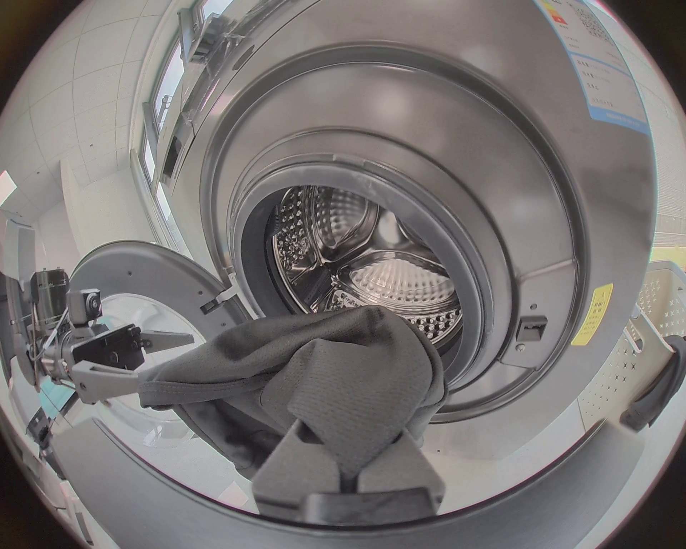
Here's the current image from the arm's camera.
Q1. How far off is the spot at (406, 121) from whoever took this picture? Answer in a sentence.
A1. In this image, the depth of the spot at (406, 121) is roughly 8.2 cm.

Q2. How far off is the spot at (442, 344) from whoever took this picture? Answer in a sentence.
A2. In this image, the depth of the spot at (442, 344) is roughly 22.6 cm.

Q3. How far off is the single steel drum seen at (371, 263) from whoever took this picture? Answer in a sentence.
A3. In this image, the depth of the single steel drum seen at (371, 263) is roughly 51.3 cm.

